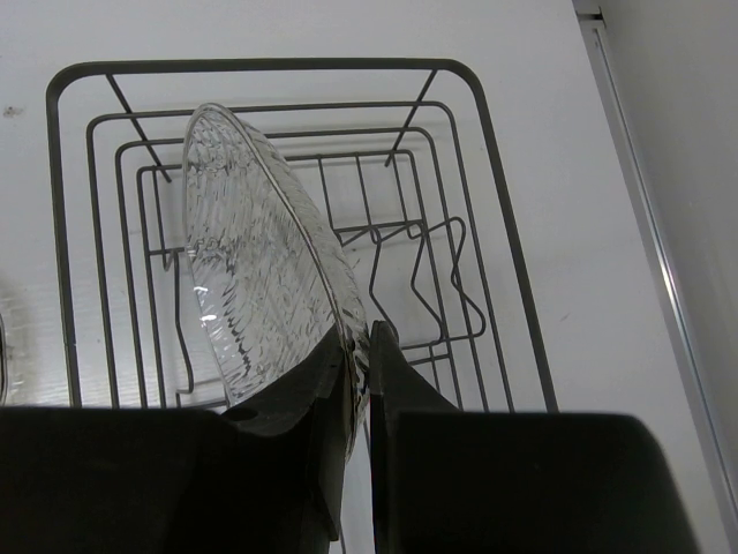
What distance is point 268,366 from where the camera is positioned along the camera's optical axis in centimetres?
20.8

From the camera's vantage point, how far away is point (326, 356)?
0.108 meters

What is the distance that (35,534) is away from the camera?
0.093 ft

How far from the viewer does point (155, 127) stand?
0.346m

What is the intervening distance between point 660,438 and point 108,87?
0.556 metres

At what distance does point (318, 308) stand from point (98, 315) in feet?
0.746

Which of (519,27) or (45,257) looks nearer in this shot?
(45,257)

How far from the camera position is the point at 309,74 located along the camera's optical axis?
0.386m

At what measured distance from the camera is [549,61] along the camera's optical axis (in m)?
0.458

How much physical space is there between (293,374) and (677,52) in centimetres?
54.7

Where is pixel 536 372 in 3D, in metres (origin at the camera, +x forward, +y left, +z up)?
(0.391, -0.137, -0.085)

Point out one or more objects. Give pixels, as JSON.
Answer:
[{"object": "clear plate", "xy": [260, 260]}, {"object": "dark wire dish rack", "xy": [498, 208]}]

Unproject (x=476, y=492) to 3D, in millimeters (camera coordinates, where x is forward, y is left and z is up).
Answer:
(30, -6, -14)

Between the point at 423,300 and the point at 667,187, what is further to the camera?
the point at 667,187

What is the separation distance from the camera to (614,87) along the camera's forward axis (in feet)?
1.644

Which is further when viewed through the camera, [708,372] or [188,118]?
[708,372]

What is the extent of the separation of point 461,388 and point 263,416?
31.7 centimetres

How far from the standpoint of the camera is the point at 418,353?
0.366 m
